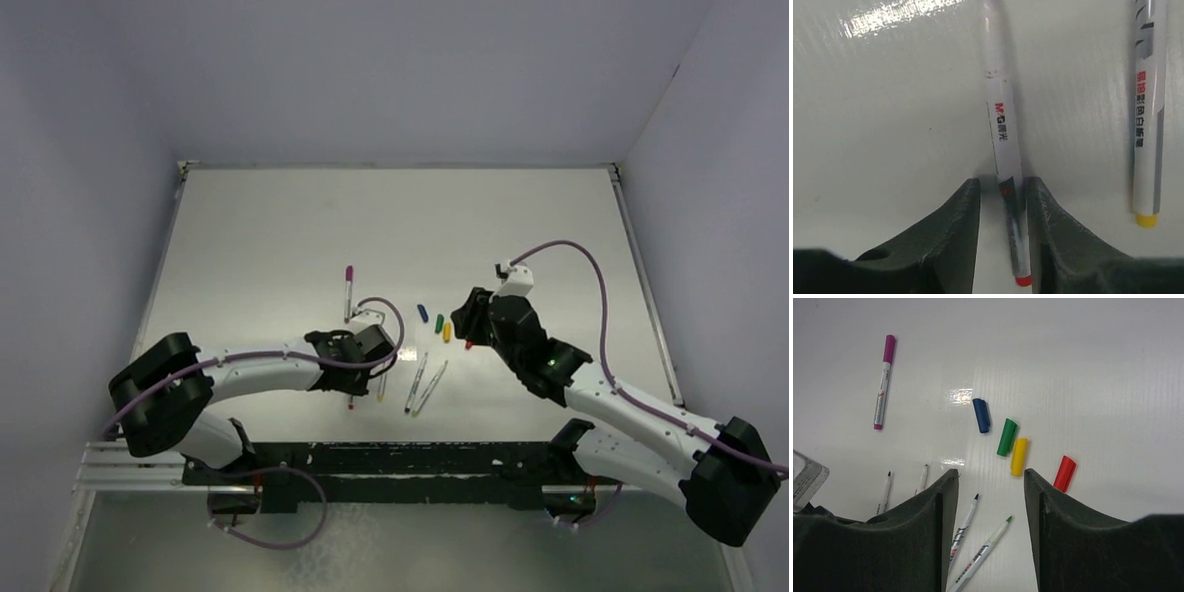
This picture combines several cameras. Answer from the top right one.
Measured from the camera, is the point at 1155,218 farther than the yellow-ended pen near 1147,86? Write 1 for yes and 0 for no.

1

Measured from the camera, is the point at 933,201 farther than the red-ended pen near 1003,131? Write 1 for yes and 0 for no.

1

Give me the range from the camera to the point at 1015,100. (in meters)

0.134 m.

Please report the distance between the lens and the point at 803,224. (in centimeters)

17.4 cm.

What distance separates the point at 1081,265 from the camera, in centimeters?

6.6 cm.

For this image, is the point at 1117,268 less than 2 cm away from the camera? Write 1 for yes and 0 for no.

0

